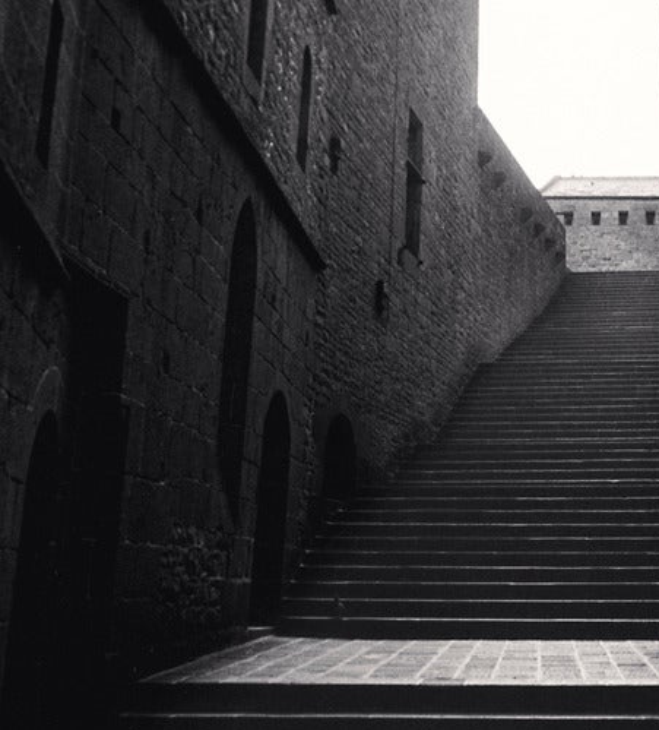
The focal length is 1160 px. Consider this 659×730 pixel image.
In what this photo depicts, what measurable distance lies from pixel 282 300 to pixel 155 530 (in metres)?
3.13

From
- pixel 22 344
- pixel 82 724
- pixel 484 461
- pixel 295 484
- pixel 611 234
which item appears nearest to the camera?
pixel 22 344

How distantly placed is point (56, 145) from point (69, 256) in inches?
21.4

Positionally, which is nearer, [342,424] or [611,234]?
[342,424]

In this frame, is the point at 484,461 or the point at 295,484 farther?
the point at 484,461

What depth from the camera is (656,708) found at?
601 centimetres

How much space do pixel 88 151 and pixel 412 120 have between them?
899cm

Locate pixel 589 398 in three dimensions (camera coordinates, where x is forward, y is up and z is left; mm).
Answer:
(13768, -401, -3109)

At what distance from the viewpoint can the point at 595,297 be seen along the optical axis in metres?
21.2

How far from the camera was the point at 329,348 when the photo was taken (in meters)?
11.1

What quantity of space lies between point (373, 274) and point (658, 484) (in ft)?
12.2

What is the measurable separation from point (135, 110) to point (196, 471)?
2363 mm

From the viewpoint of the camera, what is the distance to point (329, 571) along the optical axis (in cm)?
976

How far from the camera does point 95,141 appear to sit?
585 centimetres

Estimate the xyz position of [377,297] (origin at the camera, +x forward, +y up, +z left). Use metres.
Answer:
(12.50, 0.73, -0.52)

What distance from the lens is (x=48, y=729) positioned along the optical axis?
581 cm

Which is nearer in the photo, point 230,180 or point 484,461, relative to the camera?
point 230,180

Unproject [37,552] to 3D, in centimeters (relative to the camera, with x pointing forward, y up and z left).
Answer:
(578, -85, 135)

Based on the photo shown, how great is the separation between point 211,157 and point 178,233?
32.7 inches

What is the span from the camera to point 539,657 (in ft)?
23.9

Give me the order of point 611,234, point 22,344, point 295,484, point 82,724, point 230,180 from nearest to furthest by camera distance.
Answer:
point 22,344, point 82,724, point 230,180, point 295,484, point 611,234

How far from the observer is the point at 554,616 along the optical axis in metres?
8.50

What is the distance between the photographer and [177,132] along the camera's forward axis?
277 inches
